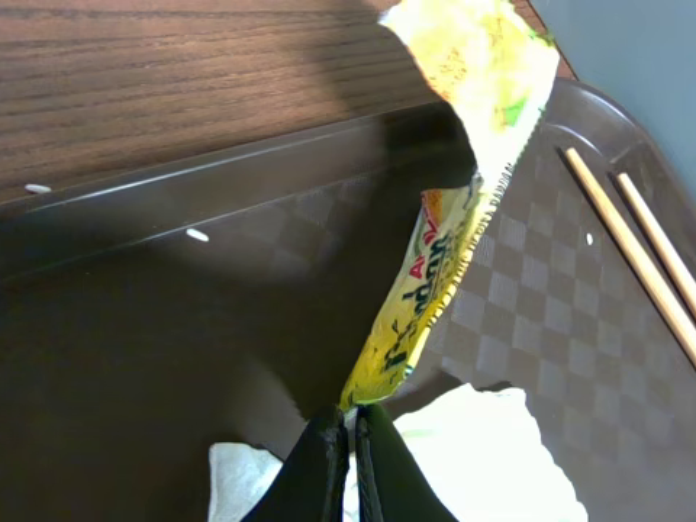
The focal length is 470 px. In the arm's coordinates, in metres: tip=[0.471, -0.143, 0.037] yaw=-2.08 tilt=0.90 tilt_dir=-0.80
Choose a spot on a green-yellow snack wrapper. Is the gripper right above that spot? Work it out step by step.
Green-yellow snack wrapper: at (486, 60)
Going straight down, the gripper lands at: (300, 436)
Gap right in the picture: about 0.031 m
Gap up in the picture: about 0.093 m
Picture right, in the arm's axes = (cos(yaw), sin(yaw)) = (cos(-2.08), sin(-2.08)) = (-0.487, -0.873)
Picture up, in the arm's axes = (-sin(yaw), cos(yaw)) = (0.873, -0.487)
Move = gap right * picture right + gap up * picture up = 0.031 * (-0.487, -0.873) + 0.093 * (0.873, -0.487) = (0.066, -0.072) m
Goal = tip + move = (0.471, -0.143) + (0.066, -0.072) = (0.537, -0.215) m
Distance to move = sqrt(0.066^2 + (-0.072)^2) = 0.098 m
Lined up (within 0.02 m)? 0.098 >= 0.02, so no
